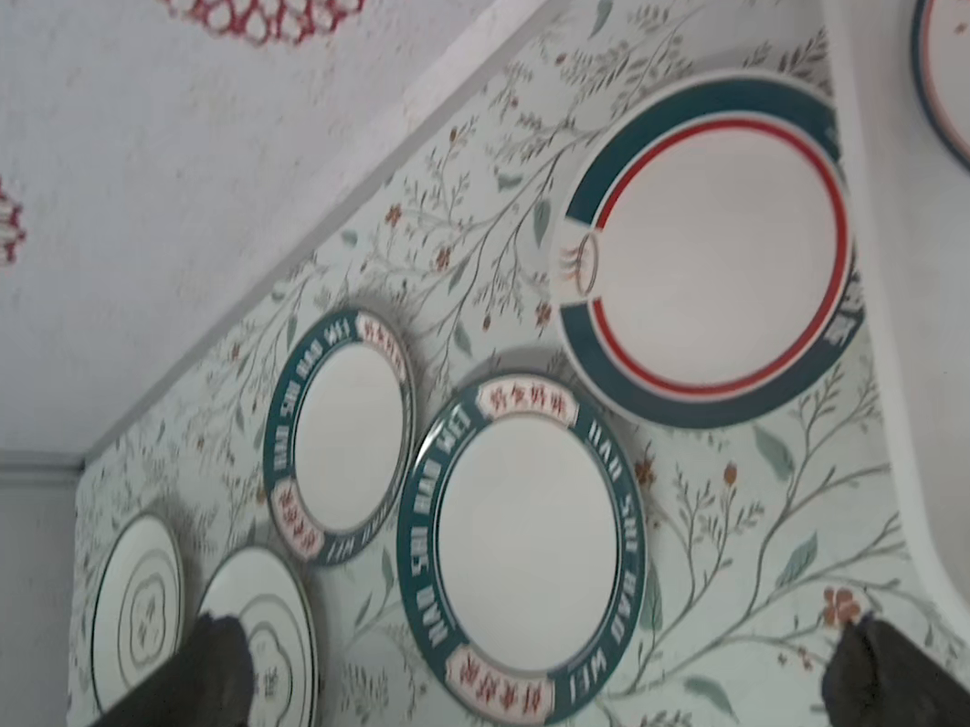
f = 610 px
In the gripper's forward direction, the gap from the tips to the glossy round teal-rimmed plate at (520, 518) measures 223 millimeters.
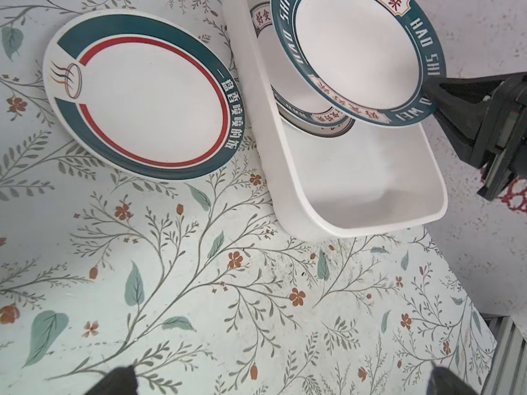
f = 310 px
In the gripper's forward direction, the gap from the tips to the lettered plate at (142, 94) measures 255 millimeters.
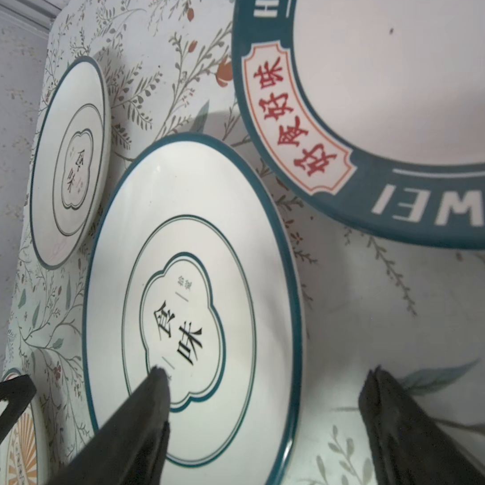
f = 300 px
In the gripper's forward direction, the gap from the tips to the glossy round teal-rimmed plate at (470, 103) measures 36 millimeters.
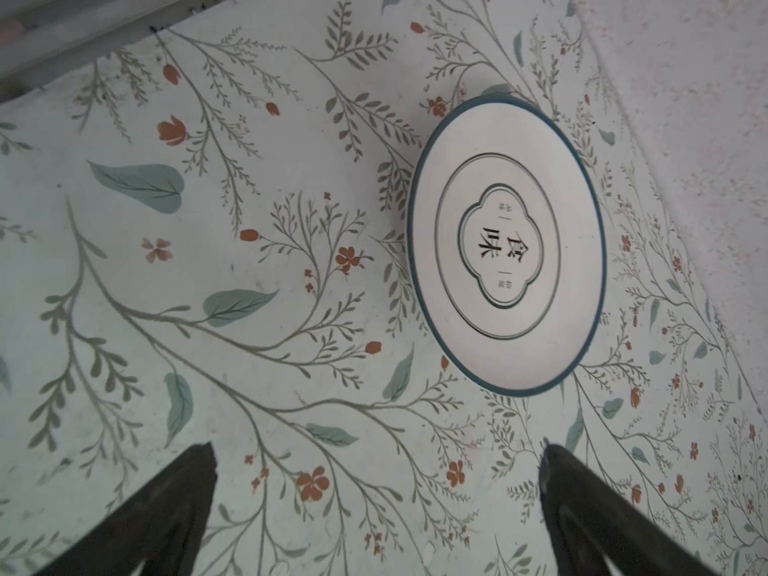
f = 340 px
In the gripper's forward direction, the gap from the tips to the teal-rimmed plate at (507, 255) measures 141 millimeters.
